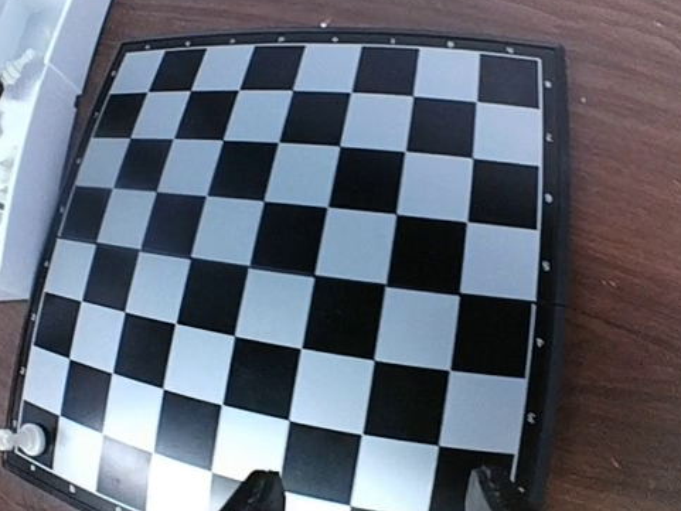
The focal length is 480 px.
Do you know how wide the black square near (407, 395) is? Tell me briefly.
It's about 3.0cm across.
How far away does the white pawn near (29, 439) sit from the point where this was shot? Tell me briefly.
It's roughly 19.3cm from the lens.
